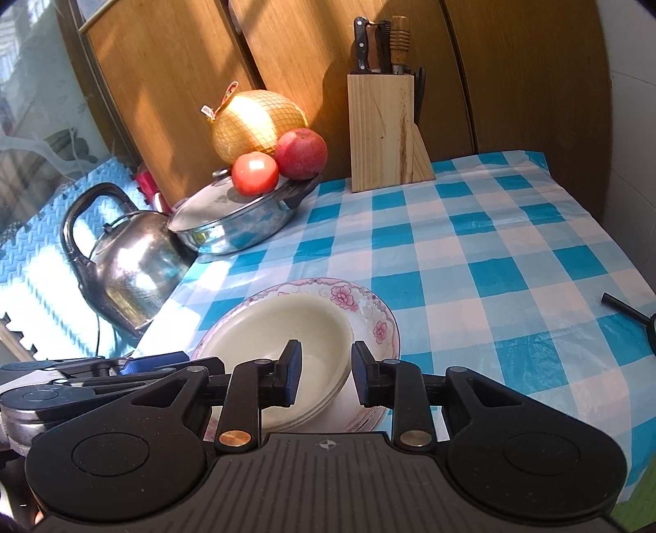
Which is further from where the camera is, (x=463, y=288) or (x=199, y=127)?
(x=199, y=127)

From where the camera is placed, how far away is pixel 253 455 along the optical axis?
51 millimetres

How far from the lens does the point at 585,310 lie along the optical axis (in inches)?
8.43

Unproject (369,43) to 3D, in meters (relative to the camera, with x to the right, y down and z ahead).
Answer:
(0.073, -0.403, 0.411)

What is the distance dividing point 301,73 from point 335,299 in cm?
45.8

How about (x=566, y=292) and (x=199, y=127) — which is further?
(x=199, y=127)

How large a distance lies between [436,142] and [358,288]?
1.429 ft

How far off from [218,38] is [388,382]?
0.67m

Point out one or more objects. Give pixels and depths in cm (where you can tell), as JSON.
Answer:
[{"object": "plate", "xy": [361, 304], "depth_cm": 25.7}, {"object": "bowl", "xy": [283, 332]}]

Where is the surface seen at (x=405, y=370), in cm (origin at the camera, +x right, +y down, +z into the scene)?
(2.4, 2.9, 8.9)

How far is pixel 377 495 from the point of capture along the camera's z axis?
0.135ft

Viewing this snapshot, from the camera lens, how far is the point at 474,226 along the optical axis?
0.37 meters

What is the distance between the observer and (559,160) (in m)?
0.49

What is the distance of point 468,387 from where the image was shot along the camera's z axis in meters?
0.07

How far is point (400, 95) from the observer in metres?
0.43

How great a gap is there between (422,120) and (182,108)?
0.52 m

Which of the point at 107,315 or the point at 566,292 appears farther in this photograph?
the point at 107,315

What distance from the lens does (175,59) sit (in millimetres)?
477
